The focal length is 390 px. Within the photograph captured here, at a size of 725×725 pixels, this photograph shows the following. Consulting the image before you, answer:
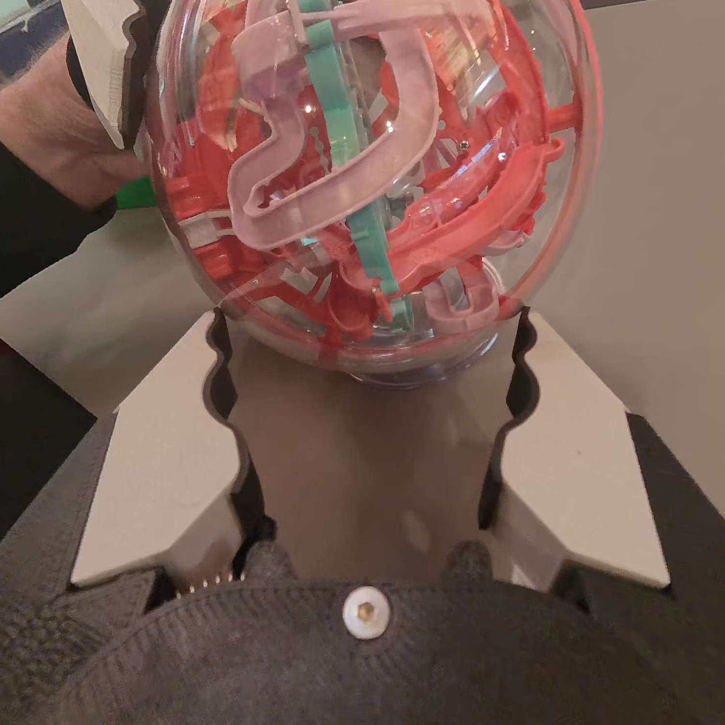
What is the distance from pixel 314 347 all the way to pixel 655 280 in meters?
0.185

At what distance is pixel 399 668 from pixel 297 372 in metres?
0.202

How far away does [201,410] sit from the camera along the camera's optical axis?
86mm

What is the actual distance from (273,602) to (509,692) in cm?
2.9

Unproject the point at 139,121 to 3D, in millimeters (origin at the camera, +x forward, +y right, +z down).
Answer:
(115, -66, -73)

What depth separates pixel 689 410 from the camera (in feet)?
0.523

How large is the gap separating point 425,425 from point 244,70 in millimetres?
157

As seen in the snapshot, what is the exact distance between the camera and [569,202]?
0.104 meters

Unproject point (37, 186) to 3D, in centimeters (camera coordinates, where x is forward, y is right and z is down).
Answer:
(23.0, -19.0, -10.5)

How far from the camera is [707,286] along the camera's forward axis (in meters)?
0.184

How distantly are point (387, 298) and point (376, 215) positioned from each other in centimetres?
2.1

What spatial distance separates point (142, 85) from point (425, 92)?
0.090 metres

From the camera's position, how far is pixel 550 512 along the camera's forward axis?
6.6 centimetres

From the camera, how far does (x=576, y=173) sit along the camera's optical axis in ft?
0.330

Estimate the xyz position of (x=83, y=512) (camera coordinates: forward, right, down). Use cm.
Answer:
(6.7, -4.6, 2.4)

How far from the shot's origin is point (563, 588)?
2.51 inches

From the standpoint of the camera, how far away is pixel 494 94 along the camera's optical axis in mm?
89

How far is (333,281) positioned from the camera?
10.5 cm
